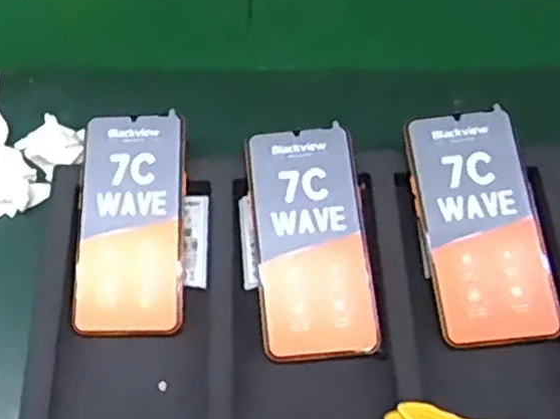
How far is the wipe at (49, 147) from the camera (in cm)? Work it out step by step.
Opposite edges: (41, 170), (84, 129)
Physical size parallel to the image plane ≈ 4.7 cm
Size in the image = √((84 - 41)² + (170 - 129)²) = 59 px
Focal length ≈ 700 px
Distance from the camera = focal length · physical size / size in the image = 700 · 4.7 / 59 = 55.8 cm
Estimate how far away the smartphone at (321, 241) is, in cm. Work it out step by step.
Opposite edges: (292, 131), (321, 358)
Physical size parallel to the image plane ≈ 16.1 cm
Size in the image = √((321 - 292)² + (358 - 131)²) = 229 px
Distance from the camera = focal length · physical size / size in the image = 700 · 16.1 / 229 = 49.2 cm
